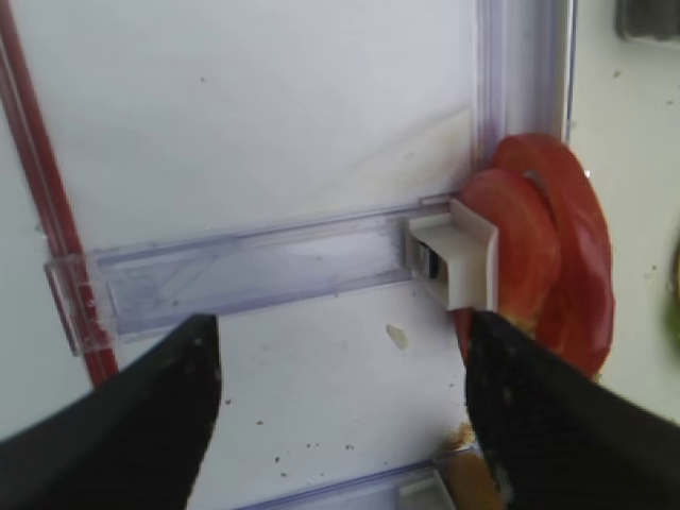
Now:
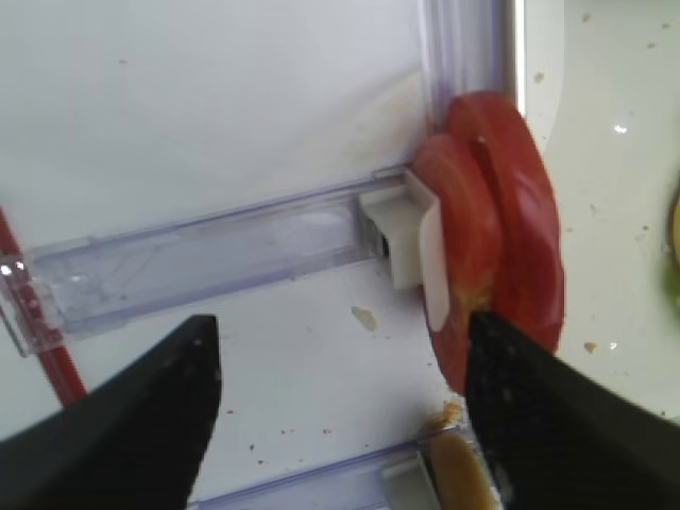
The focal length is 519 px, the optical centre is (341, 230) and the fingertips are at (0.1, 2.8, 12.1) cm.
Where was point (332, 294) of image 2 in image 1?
[370, 312]
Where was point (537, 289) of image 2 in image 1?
[588, 317]
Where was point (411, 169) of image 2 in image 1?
[458, 198]
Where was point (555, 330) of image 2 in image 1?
[601, 356]
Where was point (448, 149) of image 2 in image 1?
[508, 181]
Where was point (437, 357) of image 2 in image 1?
[463, 378]
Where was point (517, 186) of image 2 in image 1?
[576, 220]
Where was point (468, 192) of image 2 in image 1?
[529, 222]
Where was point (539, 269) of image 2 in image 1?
[591, 298]
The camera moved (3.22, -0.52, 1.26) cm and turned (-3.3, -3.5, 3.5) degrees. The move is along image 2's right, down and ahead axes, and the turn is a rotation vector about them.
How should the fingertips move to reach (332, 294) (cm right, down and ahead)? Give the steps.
Same point in image 1: (370, 312)
Lens distortion: small
With the camera's turn undone = (370, 312) rotated by (3.3, 3.5, -3.5) degrees = (406, 279)
Disparity in x = 406 - 332 = 74 px
Pixels from centre = 406 - 341 = 65 px
Depth = (focal length · move right - pixels from centre · move ahead) / disparity = (519 · 3.22 - 65 · 1.26) / 74 = (1671.18 - 81.9) / 74 = 1589.28 / 74 = 21.5 cm
Right of the camera = (x - centre x) · depth / focal length = (332 - 341) · 21.5 / 519 = -0.4 cm
Down from the camera = (y - centre y) · depth / focal length = (294 - 230) · 21.5 / 519 = 2.7 cm
From the fingertips = (right, down, depth) - fingertips = (-0.4, 2.7, 21.5) - (0.1, 2.8, 12.1) = (-0.5, -0.1, 9.4) cm
Is that point where the fingertips would close? no
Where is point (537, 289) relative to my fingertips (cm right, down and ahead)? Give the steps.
Same point in image 1: (588, 317)
Lens distortion: small
With the camera's turn undone = (588, 317) rotated by (3.3, 3.5, -3.5) degrees = (630, 272)
Disparity in x = 630 - 537 = 93 px
Pixels from centre = 630 - 341 = 289 px
Depth = (focal length · move right - pixels from centre · move ahead) / disparity = (519 · 3.22 - 289 · 1.26) / 93 = (1671.18 - 364.14) / 93 = 1307.04 / 93 = 14.1 cm
Right of the camera = (x - centre x) · depth / focal length = (537 - 341) · 14.1 / 519 = 5.3 cm
Down from the camera = (y - centre y) · depth / focal length = (289 - 230) · 14.1 / 519 = 1.6 cm
From the fingertips = (right, down, depth) - fingertips = (5.3, 1.6, 14.1) - (0.1, 2.8, 12.1) = (5.2, -1.2, 2.0) cm
Is that point where the fingertips would close? no
